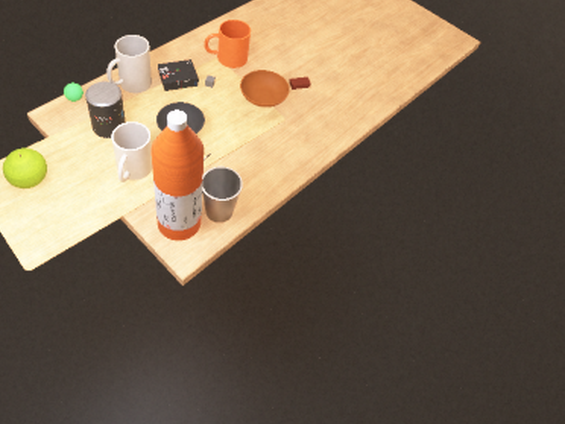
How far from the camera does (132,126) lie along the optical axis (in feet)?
3.488

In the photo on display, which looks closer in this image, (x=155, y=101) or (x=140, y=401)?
(x=155, y=101)

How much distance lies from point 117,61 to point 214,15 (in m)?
1.712

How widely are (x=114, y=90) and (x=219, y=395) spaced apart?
1.047m

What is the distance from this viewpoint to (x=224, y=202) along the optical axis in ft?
3.272

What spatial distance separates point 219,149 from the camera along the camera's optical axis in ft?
3.856

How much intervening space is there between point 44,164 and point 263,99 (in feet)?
1.724

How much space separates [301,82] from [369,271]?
0.934 m

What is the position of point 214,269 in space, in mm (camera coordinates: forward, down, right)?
(1930, 206, -246)

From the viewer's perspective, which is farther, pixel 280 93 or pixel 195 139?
pixel 280 93

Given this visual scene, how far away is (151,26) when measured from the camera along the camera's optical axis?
8.517 ft

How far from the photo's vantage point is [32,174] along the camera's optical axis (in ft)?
3.299

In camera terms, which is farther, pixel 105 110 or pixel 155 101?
pixel 155 101

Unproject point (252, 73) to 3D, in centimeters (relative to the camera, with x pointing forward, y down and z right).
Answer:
(128.4, -34.4, -7.4)

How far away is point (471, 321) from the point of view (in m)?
1.973

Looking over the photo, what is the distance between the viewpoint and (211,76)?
4.165 ft

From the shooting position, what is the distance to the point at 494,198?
7.544 ft
